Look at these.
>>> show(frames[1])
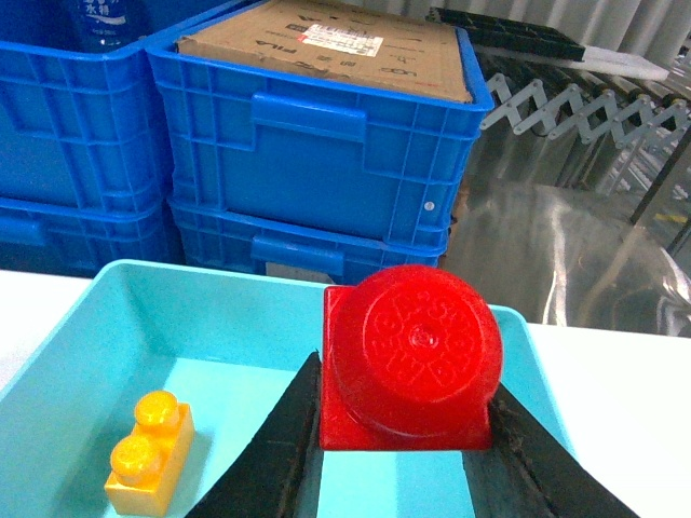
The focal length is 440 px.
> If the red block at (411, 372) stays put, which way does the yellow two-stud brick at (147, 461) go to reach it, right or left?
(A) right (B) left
(A)
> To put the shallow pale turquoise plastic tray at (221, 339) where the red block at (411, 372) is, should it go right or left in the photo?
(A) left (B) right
(B)
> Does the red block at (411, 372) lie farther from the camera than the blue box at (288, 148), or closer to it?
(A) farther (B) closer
(B)
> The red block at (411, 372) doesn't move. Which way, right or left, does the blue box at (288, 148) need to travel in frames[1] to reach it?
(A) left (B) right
(B)
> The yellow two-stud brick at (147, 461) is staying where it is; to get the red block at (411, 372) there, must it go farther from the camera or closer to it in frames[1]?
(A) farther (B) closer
(A)
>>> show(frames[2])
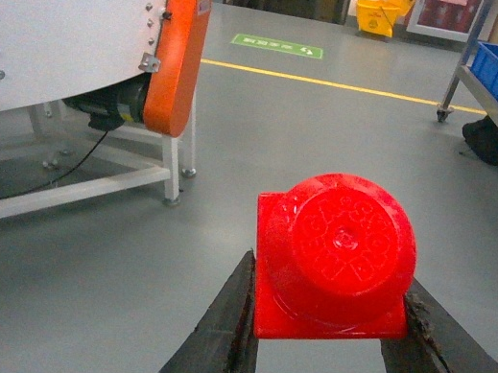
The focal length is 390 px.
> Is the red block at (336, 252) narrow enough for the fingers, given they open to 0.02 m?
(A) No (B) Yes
(A)
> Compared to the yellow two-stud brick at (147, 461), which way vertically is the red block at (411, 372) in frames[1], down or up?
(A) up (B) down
(A)
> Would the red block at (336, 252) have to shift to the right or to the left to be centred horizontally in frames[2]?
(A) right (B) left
(B)
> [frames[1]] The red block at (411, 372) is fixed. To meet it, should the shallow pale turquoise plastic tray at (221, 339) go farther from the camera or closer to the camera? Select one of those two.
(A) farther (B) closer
(B)
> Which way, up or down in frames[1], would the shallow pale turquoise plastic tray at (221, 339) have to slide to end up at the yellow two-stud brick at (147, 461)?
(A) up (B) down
(B)
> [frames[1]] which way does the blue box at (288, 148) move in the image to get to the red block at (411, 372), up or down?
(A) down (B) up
(A)
